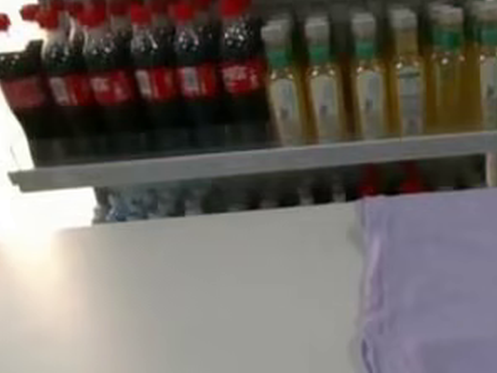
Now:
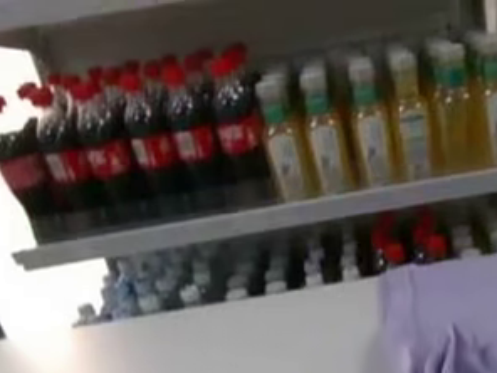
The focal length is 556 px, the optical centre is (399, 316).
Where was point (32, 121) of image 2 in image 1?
[36, 43]
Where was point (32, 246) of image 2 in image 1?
[29, 167]
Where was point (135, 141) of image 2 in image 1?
[139, 72]
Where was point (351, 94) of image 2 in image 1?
[353, 47]
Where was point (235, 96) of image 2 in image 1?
[241, 37]
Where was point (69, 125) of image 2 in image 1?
[74, 50]
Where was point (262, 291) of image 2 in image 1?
hidden
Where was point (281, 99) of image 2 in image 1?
[285, 45]
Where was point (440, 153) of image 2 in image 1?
[433, 112]
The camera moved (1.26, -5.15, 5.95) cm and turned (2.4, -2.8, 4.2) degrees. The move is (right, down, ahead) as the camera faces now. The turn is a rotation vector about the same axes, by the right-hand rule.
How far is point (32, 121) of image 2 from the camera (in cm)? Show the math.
Same point in image 1: (36, 43)
Lens distortion: too large to triangulate
Depth ~ 88.4 cm
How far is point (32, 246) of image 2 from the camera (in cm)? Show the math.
Same point in image 1: (29, 167)
Lens distortion: too large to triangulate
Depth ~ 93.9 cm
